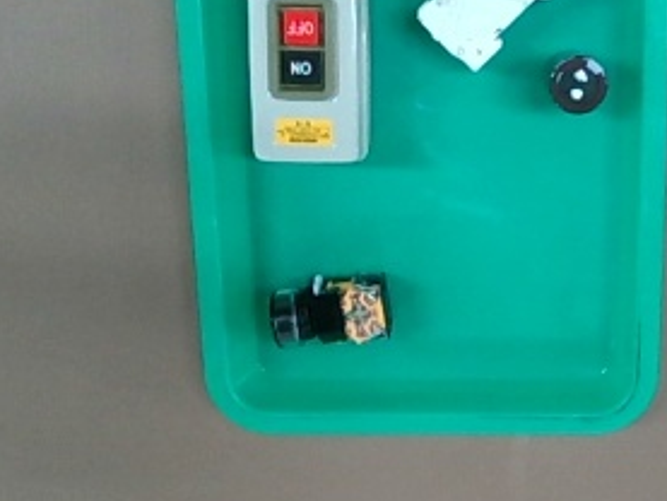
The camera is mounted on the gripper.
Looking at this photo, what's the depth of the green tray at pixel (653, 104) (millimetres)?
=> 476 mm from the camera.
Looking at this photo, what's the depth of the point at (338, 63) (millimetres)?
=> 478 mm from the camera.
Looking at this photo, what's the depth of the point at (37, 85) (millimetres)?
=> 560 mm from the camera.
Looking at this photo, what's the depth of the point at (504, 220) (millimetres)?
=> 534 mm from the camera.
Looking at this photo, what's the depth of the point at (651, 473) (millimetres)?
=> 560 mm from the camera.
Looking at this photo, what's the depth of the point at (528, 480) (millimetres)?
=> 575 mm from the camera.
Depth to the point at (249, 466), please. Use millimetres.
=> I'd estimate 604 mm.
